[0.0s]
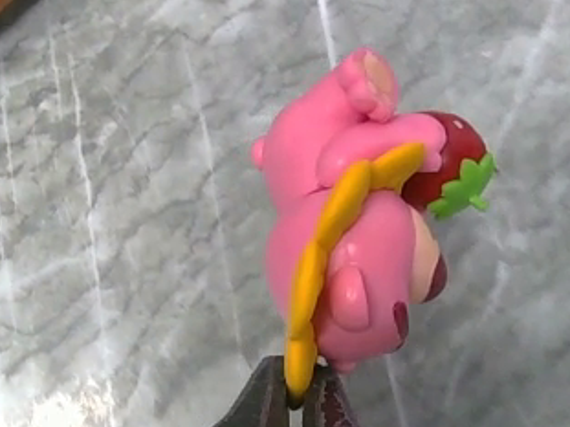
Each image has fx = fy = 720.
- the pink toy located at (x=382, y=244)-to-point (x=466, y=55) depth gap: 9.8 cm
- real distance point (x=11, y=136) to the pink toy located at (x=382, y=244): 12.5 cm
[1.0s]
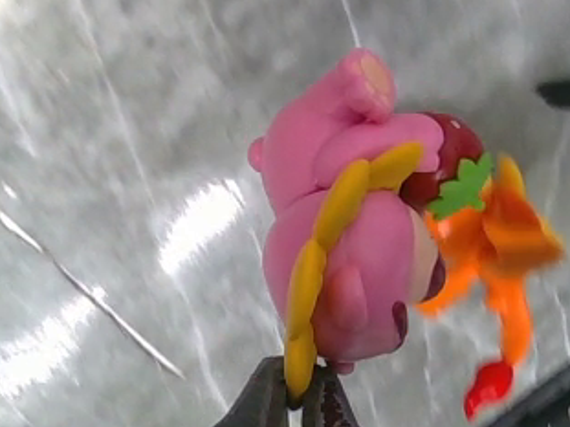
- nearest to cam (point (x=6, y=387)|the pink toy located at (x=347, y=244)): the pink toy located at (x=347, y=244)
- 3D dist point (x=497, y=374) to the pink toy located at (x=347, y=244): 12.7 cm
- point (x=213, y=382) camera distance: 26.4 cm
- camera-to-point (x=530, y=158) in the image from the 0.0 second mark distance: 21.5 cm
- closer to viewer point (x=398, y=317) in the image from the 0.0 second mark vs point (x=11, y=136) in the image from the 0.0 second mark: point (x=398, y=317) in the image from the 0.0 second mark
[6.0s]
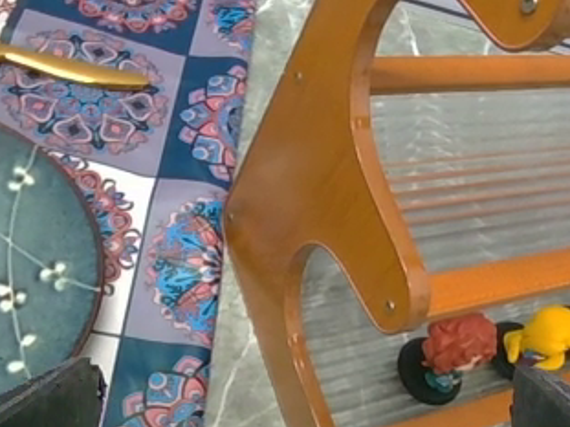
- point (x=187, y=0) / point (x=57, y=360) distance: 32.1 cm
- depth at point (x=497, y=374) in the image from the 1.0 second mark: 22.6 cm
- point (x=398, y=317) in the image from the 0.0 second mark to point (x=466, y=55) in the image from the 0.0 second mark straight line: 12.2 cm
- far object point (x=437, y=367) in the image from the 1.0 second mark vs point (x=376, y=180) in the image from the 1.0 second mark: point (x=437, y=367) in the image from the 1.0 second mark
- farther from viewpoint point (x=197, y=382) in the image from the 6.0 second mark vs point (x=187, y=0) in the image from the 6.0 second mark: point (x=187, y=0) in the image from the 6.0 second mark
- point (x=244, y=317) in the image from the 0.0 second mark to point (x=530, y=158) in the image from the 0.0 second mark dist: 9.8 cm
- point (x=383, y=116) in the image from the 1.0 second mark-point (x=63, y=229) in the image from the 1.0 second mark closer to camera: point (x=383, y=116) in the image from the 1.0 second mark
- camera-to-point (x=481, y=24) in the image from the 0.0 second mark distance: 22.7 cm
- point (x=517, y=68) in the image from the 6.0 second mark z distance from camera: 41.9 cm
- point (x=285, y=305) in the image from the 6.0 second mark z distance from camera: 41.2 cm
